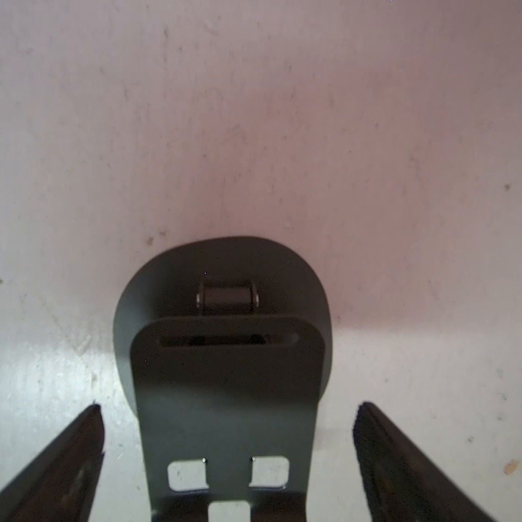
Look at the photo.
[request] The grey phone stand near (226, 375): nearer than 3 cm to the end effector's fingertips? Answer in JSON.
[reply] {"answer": true}
